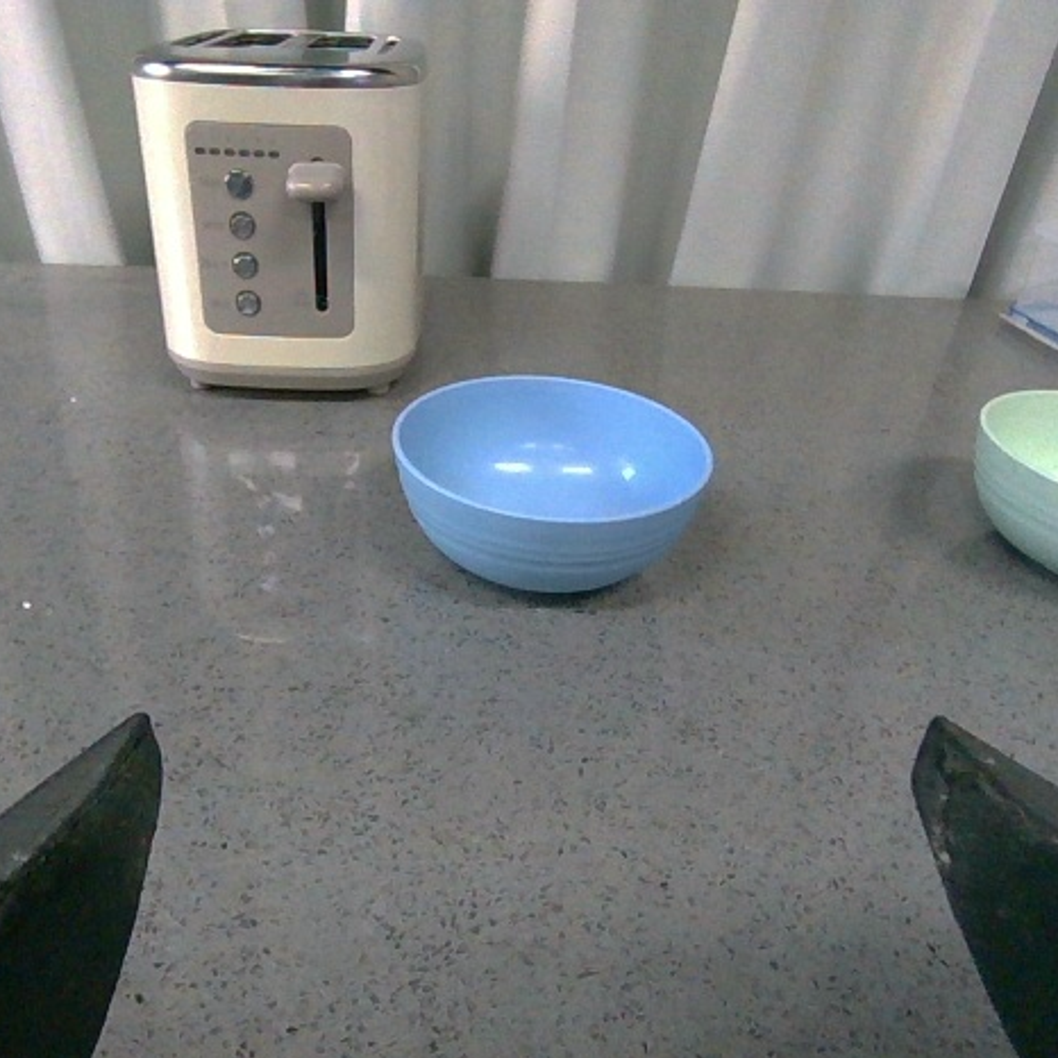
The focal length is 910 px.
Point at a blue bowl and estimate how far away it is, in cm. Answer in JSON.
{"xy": [552, 486], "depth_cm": 44.7}
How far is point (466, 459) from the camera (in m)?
0.43
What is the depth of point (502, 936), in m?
0.25
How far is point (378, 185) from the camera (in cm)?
47.5
